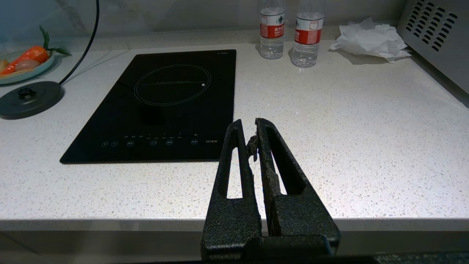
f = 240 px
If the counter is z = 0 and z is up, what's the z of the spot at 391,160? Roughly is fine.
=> 0.00 m
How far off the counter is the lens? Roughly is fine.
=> 0.31 m
